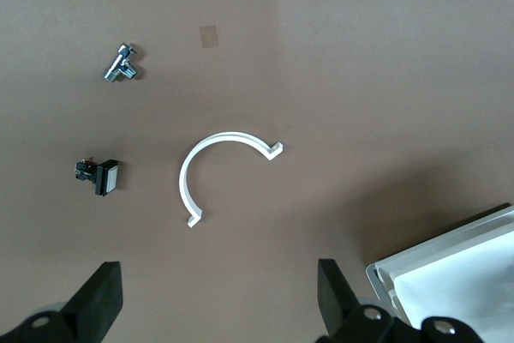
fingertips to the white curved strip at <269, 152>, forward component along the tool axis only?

Around 34.1 centimeters to go.

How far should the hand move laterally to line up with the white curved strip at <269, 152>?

For the white curved strip at <269, 152>: 5.0 centimeters to the right.

